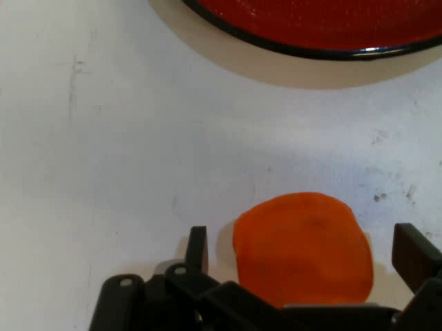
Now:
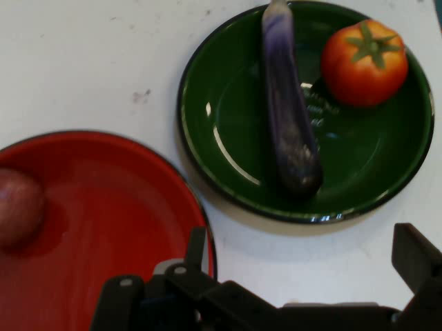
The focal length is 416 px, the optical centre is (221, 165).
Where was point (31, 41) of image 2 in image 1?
out of view
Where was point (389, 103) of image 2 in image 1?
out of view
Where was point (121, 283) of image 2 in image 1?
on the gripper
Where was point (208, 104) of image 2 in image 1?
out of view
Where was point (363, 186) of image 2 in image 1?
out of view
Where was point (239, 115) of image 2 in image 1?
out of view
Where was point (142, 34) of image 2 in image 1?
out of view
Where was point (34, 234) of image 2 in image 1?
out of view
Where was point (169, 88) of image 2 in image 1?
out of view
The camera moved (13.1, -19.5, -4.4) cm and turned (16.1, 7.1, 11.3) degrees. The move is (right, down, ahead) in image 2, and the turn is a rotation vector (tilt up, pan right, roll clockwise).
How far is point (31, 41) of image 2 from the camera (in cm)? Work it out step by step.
Same point in image 1: out of view, so can't triangulate
Depth by eye ~ 45.6 cm
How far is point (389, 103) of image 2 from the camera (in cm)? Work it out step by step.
Same point in image 1: out of view, so can't triangulate
Depth by eye ~ 39.5 cm
